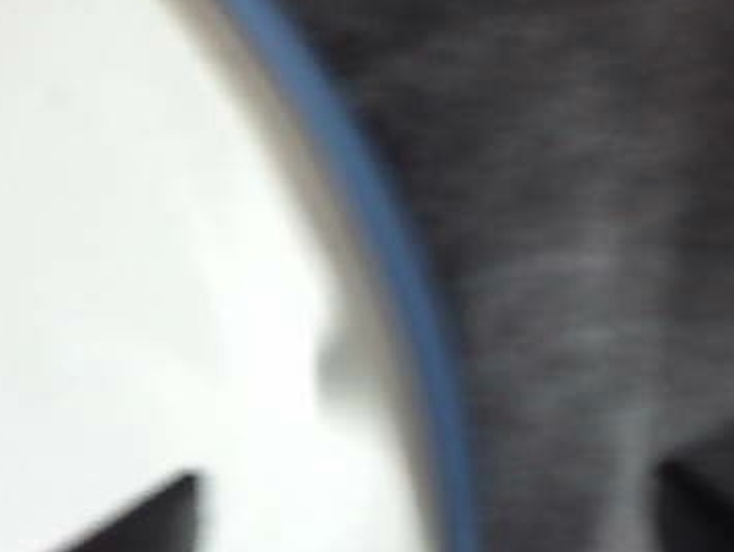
| depth at the spot at pixel (324, 382) | 13.0 cm |
| depth reading for the spot at pixel (195, 454) | 15.1 cm |
| the spot at pixel (253, 70) vs the white plate at (25, 195) farther | the white plate at (25, 195) |
